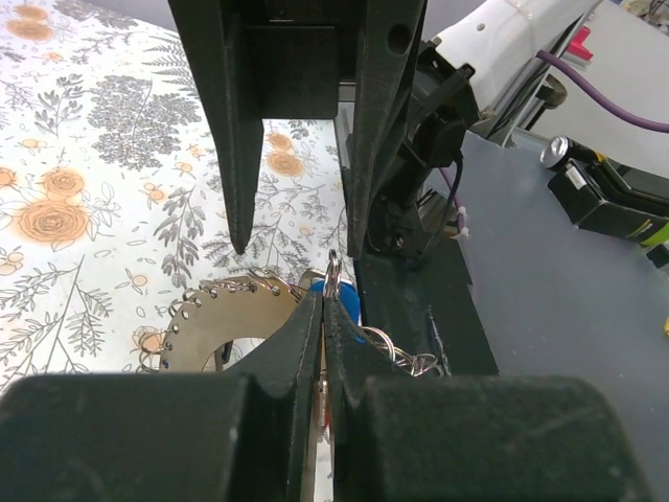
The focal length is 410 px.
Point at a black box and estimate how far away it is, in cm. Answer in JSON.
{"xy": [591, 211], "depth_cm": 56.8}
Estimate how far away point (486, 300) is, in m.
0.404
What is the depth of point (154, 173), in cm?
35.5
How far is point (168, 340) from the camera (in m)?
0.183
